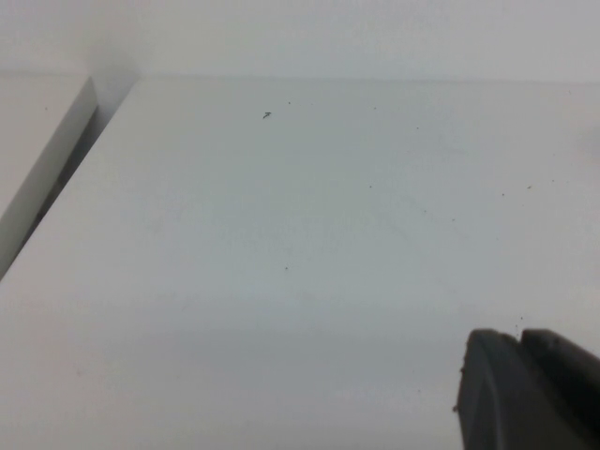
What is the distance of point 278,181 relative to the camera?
434 millimetres

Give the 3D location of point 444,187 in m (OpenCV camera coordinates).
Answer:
(0.111, -0.034, 0.423)

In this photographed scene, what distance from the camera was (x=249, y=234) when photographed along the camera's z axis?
385 mm

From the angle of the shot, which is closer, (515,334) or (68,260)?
(515,334)

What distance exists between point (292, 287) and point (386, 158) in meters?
0.162

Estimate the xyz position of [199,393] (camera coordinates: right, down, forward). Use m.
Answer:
(-0.049, 0.082, 0.289)

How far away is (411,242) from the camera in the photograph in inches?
14.80

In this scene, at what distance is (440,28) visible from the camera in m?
0.520

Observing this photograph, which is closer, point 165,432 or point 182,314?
point 165,432

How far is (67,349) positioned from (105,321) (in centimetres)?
2.5

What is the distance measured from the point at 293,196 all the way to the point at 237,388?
0.555ft

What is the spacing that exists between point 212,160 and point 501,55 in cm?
28.9

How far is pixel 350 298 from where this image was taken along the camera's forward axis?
1.108ft

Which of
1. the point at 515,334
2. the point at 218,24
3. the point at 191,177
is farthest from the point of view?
the point at 218,24

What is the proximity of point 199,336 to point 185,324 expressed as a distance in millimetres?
12

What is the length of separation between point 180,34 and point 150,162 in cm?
15.7

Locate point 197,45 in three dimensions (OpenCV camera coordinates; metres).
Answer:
(-0.095, -0.180, 0.547)

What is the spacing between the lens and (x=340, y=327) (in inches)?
12.62

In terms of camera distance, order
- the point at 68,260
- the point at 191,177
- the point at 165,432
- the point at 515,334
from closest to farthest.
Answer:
the point at 165,432 < the point at 515,334 < the point at 68,260 < the point at 191,177

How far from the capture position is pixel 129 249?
1.224 ft

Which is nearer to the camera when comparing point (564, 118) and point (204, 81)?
point (564, 118)

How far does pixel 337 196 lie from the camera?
1.371ft

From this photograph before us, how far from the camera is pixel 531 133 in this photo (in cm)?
47.5
